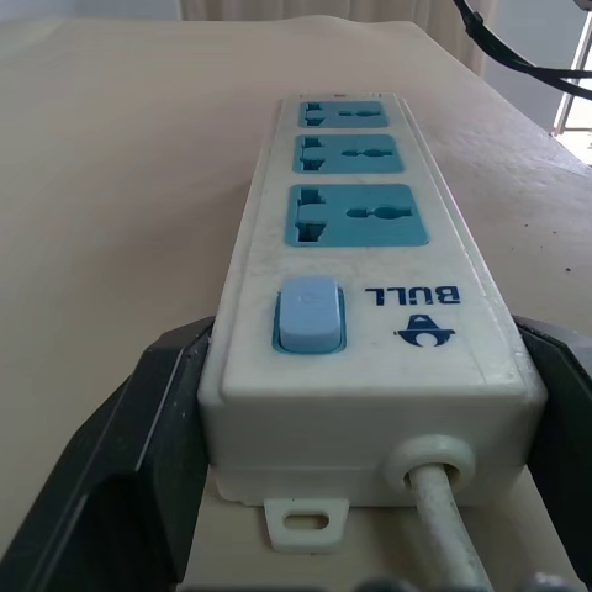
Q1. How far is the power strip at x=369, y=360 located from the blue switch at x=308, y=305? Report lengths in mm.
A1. Roughly 15 mm.

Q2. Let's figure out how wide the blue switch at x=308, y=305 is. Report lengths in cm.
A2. Roughly 1 cm.

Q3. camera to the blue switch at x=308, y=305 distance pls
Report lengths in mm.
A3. Roughly 86 mm.

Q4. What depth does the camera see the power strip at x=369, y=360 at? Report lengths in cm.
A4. Roughly 8 cm.

